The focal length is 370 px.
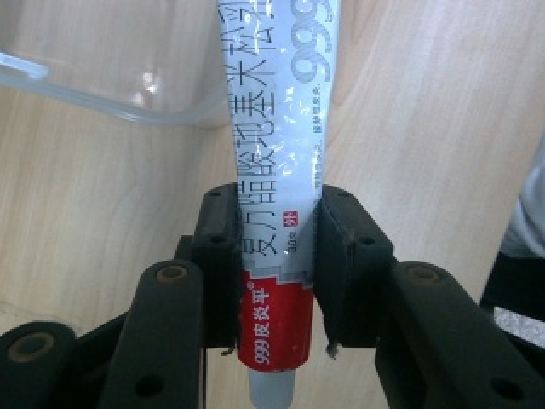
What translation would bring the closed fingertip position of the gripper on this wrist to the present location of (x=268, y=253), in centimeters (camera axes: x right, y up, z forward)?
(-0.1, -0.5, -1.9)

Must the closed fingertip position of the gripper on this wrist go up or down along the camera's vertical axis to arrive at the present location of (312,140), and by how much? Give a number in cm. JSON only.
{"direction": "up", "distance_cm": 2.3}

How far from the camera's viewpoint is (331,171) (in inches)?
9.64

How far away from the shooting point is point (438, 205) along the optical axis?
246 millimetres

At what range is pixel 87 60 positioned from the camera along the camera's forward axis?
0.784ft

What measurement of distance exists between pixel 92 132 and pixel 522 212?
32.1 cm

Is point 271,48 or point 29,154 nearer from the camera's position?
point 271,48

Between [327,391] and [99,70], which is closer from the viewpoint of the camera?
[99,70]

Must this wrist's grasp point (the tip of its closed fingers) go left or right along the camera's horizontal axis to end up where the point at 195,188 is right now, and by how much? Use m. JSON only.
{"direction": "left", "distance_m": 0.053}

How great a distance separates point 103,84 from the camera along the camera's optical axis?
0.791 feet

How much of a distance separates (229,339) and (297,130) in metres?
0.051

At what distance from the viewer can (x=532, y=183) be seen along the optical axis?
27.7cm

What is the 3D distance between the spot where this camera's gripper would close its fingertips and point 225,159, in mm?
141

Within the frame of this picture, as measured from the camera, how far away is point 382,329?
7.9cm

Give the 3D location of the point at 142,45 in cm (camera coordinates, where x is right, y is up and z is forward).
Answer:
(-8.6, 10.5, 23.7)

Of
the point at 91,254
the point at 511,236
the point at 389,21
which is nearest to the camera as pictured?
the point at 389,21

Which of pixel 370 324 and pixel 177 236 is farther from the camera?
pixel 177 236

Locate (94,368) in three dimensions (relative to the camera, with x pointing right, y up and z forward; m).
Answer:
(-0.031, -0.029, 0.062)

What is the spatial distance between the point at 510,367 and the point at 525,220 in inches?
11.54

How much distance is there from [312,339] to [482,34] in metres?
0.222

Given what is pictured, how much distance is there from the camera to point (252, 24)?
0.079m

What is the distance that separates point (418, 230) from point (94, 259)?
225 mm

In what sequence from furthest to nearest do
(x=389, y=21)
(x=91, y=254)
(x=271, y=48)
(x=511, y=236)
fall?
(x=511, y=236), (x=91, y=254), (x=389, y=21), (x=271, y=48)

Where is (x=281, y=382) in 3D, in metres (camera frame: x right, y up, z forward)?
(0.003, -0.052, 0.109)

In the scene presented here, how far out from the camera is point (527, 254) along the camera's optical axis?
363 mm

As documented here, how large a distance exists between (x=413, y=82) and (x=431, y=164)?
5.2cm

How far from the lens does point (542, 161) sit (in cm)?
27.1
